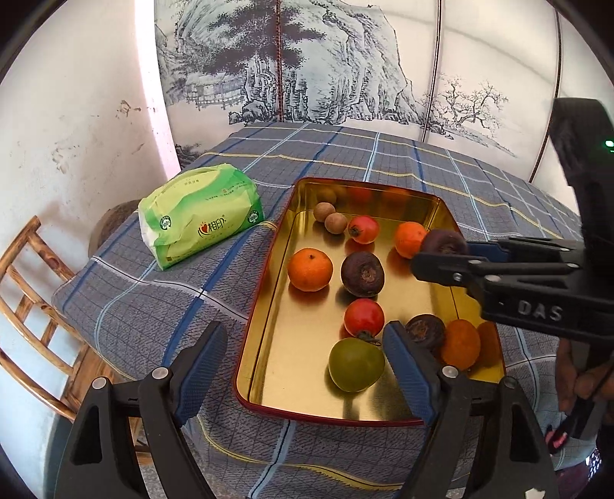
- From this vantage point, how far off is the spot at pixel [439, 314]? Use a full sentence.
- The spot at pixel [439, 314] sits 7.6 inches from the camera.
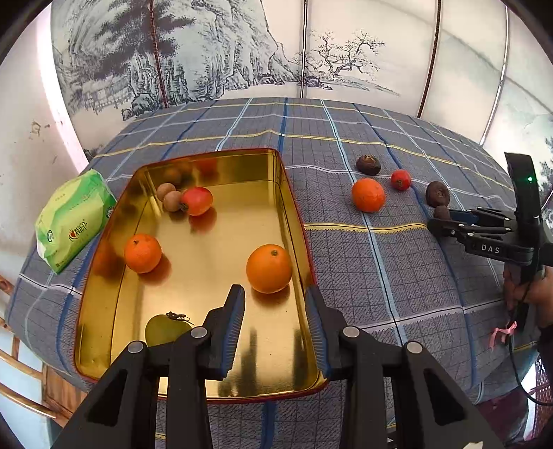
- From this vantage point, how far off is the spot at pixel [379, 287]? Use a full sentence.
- The spot at pixel [379, 287] sits 6.9 inches from the camera.
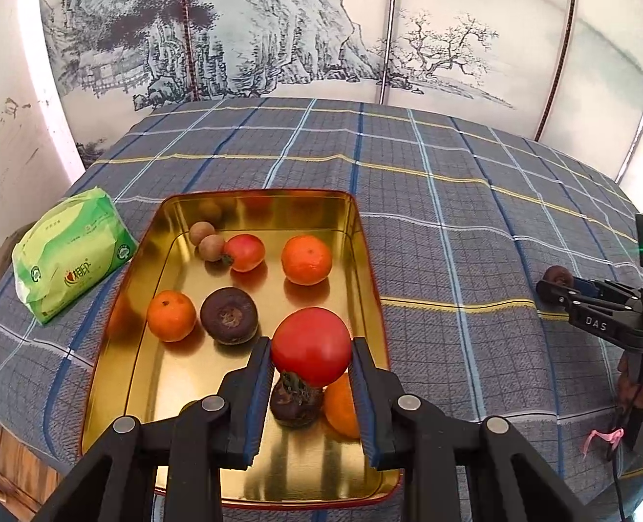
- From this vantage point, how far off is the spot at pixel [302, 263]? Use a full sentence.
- The spot at pixel [302, 263] sits 9.0 inches from the camera.
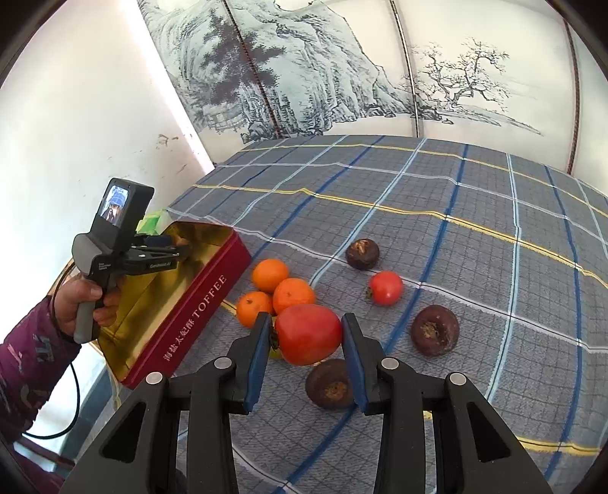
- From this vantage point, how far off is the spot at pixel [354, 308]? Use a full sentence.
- The spot at pixel [354, 308] sits 8.4 inches from the camera.
